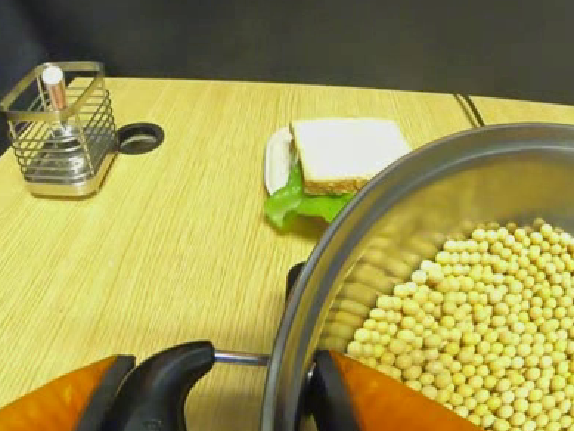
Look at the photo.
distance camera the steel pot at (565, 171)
~20.1 cm
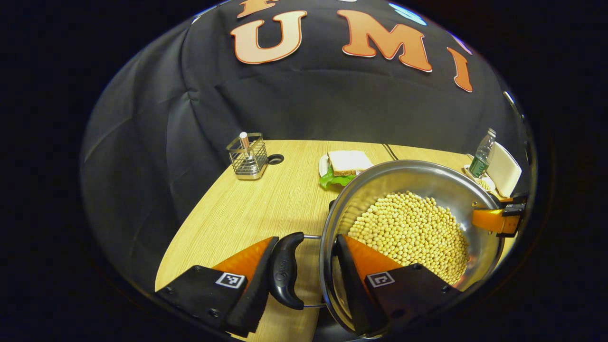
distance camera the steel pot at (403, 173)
~18.0 cm
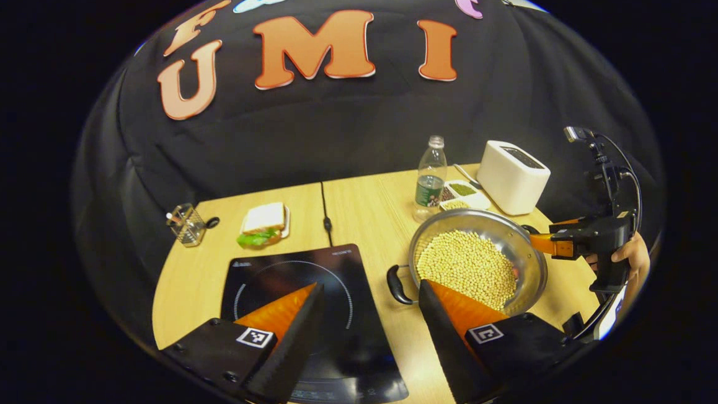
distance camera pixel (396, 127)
~56.4 cm
